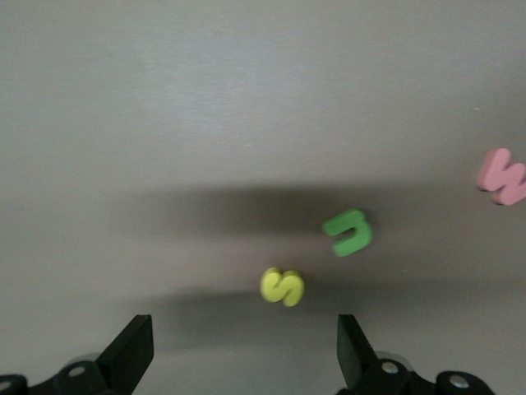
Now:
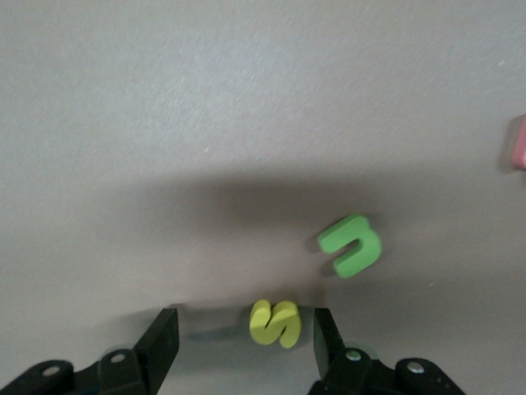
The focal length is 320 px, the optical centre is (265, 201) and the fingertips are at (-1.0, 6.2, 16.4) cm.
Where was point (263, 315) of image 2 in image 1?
[273, 279]
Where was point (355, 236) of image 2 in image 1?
[352, 225]
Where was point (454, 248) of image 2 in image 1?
[428, 244]
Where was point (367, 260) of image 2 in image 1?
[360, 245]
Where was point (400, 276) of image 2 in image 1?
[384, 261]
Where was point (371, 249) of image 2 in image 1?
[364, 237]
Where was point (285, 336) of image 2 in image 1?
[289, 297]
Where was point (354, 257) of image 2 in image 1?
[349, 241]
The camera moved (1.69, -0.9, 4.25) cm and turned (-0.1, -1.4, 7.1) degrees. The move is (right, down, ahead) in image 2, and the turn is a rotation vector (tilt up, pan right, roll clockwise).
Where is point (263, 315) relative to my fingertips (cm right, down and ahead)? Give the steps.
Match in image 1: (273, 279)
Lens distortion: small
Corrected for the turn = (273, 279) rotated by (0.1, 1.4, -7.1) degrees = (290, 276)
Disparity in y = 276 - 315 = -39 px
Pixels from centre = 276 - 201 = 75 px
Depth = (focal length · move down - pixels from centre · move ahead) / disparity = (320 · (-0.9) - 75 · 4.25) / (-39) = (-288 - 318.75) / (-39) = -606.75 / (-39) = 15.6 cm
Right of the camera = (x - centre x) · depth / focal length = (263 - 265) · 15.6 / 320 = -0.1 cm
Down from the camera = (y - centre y) · depth / focal length = (315 - 201) · 15.6 / 320 = 5.6 cm
Offset = (right, down, depth) - fingertips = (-0.1, 5.6, 15.6) - (-1.0, 6.2, 16.4) = (0.9, -0.6, -0.8) cm
Is that point where the fingertips would close? yes
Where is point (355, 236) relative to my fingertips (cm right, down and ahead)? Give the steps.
Match in image 1: (352, 225)
Lens distortion: small
Corrected for the turn = (352, 225) rotated by (0.1, 1.4, -7.1) degrees = (363, 213)
Disparity in y = 213 - 236 = -23 px
Pixels from centre = 213 - 201 = 12 px
Depth = (focal length · move down - pixels from centre · move ahead) / disparity = (320 · (-0.9) - 12 · 4.25) / (-23) = (-288 - 51) / (-23) = -339 / (-23) = 14.7 cm
Right of the camera = (x - centre x) · depth / focal length = (355 - 265) · 14.7 / 320 = 4.1 cm
Down from the camera = (y - centre y) · depth / focal length = (236 - 201) · 14.7 / 320 = 1.6 cm
Offset = (right, down, depth) - fingertips = (4.1, 1.6, 14.7) - (-1.0, 6.2, 16.4) = (5.1, -4.6, -1.7) cm
Is that point where the fingertips would close? no
